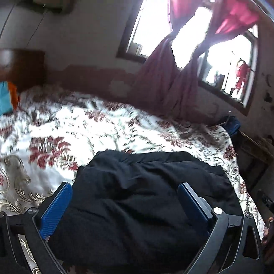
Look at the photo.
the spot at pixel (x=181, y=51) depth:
111 cm
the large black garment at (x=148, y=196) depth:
23 cm
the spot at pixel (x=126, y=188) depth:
24 cm
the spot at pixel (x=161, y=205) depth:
21 cm
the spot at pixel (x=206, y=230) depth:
6 cm
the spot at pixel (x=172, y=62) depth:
110 cm
